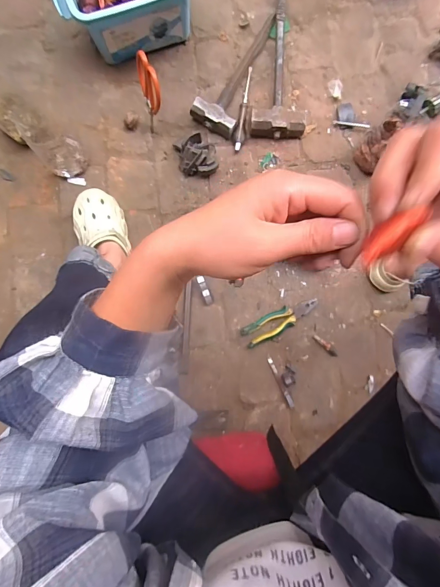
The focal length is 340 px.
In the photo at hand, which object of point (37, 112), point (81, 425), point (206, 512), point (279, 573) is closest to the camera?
point (81, 425)

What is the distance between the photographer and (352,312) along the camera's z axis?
2.604 ft

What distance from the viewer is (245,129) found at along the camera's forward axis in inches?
31.14

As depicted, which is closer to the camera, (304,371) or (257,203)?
(257,203)

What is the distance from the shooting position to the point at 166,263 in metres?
0.219

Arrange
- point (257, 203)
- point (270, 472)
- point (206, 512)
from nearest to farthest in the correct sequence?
point (257, 203)
point (206, 512)
point (270, 472)

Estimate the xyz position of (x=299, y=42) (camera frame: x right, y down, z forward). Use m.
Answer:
(0.192, -0.602, 0.811)

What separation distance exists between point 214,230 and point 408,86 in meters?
0.857

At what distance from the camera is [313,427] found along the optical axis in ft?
2.543

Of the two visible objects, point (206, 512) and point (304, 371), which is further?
point (304, 371)

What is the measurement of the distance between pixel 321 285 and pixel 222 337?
26.2 cm

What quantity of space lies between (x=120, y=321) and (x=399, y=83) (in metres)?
0.914

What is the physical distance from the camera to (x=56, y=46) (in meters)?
0.796

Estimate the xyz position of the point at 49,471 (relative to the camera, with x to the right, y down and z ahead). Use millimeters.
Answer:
(-118, 124, 234)

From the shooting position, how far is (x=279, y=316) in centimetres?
76.9

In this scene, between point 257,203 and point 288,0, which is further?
point 288,0

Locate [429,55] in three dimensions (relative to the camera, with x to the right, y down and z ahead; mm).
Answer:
(497, -564, 798)

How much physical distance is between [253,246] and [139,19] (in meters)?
0.758

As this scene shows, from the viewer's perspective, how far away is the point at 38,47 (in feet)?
2.601

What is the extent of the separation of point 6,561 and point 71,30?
3.272ft

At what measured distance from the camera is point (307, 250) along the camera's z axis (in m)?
0.208

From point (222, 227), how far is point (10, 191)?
78.1 centimetres

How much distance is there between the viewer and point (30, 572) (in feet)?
0.646
